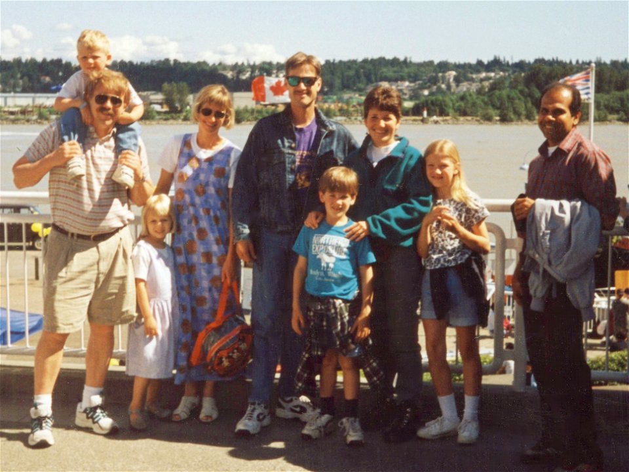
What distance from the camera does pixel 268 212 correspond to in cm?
409

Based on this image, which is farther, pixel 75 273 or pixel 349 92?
pixel 349 92

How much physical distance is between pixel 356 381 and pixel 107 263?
142cm

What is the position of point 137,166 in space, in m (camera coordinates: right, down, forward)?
(-0.89, -0.35, 3.96)

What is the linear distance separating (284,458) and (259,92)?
41686 mm

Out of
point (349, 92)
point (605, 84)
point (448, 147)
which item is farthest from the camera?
point (605, 84)

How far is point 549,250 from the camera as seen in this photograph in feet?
11.6

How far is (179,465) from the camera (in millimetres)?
3762

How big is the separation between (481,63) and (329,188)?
39207 millimetres

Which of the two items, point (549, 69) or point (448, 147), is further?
point (549, 69)

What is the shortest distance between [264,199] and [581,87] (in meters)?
21.8

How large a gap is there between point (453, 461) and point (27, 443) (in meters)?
2.15

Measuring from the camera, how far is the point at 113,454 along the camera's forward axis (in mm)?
3871

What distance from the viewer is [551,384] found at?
12.0 ft

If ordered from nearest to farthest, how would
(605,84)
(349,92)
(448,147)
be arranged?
(448,147) → (349,92) → (605,84)

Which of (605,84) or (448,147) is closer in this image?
(448,147)

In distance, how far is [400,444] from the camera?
394 cm

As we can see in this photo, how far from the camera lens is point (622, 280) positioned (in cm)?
468

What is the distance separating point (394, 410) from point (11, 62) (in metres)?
9.61

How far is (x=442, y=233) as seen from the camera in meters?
3.87

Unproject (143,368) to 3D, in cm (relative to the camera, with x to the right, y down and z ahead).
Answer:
(-92, 71, 420)

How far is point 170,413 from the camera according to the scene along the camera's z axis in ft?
14.3

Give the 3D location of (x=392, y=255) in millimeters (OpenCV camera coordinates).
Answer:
(393, 97, 3924)
